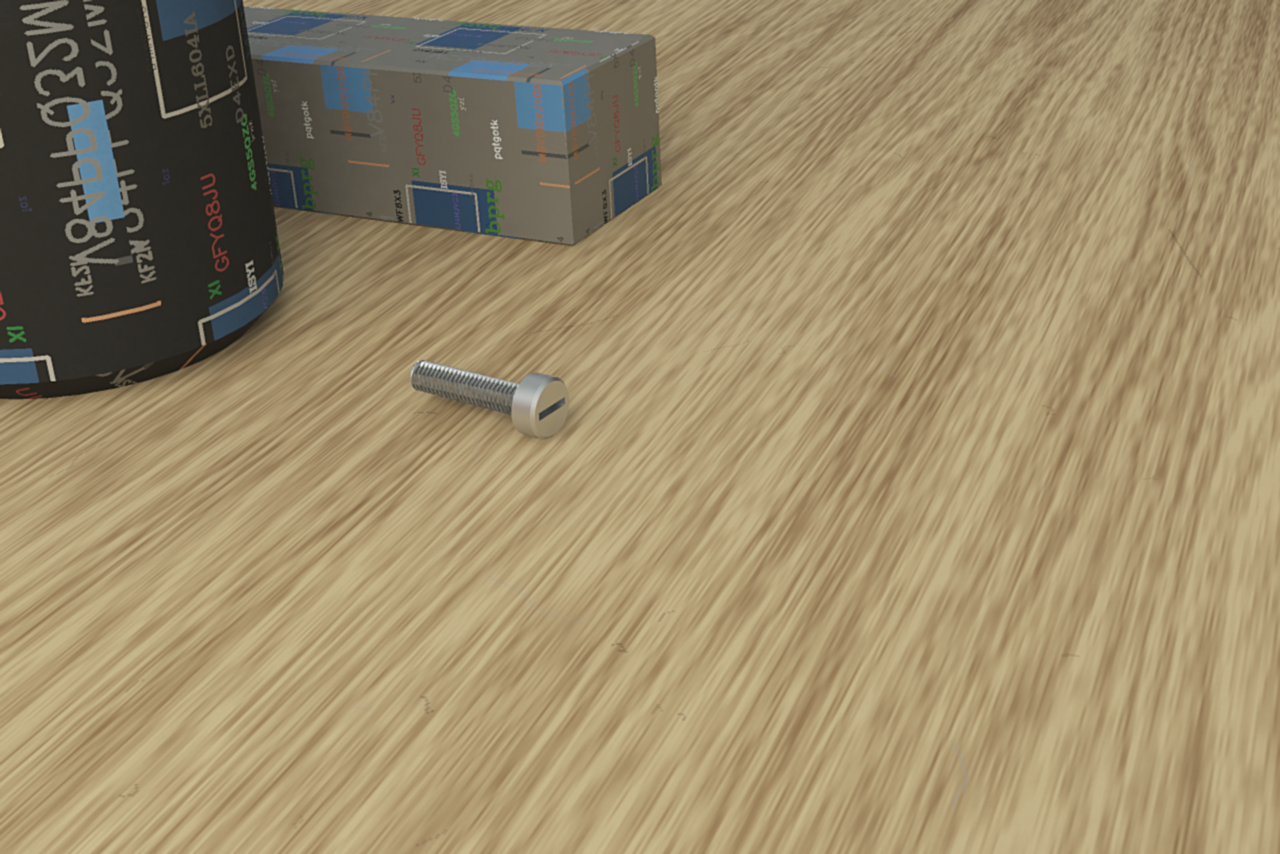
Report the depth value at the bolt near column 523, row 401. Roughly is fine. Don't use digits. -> Thirty centimetres
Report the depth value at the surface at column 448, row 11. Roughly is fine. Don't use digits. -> Sixty-three centimetres
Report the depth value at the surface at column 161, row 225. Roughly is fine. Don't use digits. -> Thirty-two centimetres
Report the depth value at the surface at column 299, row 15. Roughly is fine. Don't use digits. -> Forty-five centimetres
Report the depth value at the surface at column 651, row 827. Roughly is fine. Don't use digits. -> Twenty-one centimetres
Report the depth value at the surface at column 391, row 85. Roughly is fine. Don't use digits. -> Forty centimetres
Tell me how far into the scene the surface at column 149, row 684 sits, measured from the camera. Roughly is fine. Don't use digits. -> Twenty-four centimetres
